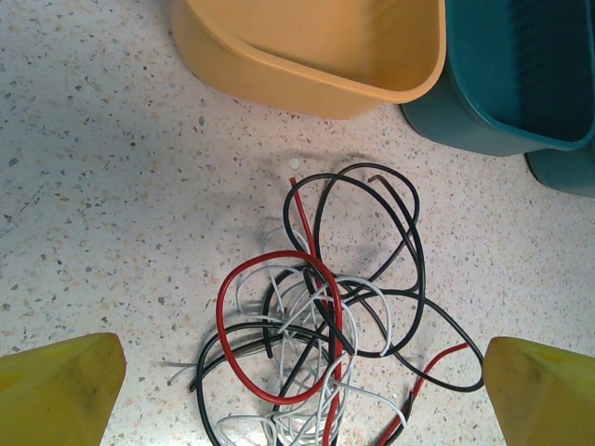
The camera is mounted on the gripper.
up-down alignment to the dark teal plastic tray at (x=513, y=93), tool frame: Up 2.8 cm.
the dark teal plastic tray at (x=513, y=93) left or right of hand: Right.
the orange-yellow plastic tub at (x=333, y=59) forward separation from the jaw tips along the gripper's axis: 21.6 cm.
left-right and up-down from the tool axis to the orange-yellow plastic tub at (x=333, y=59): Right 2.0 cm, up 5.9 cm.
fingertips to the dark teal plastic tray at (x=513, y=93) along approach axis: 29.4 cm.
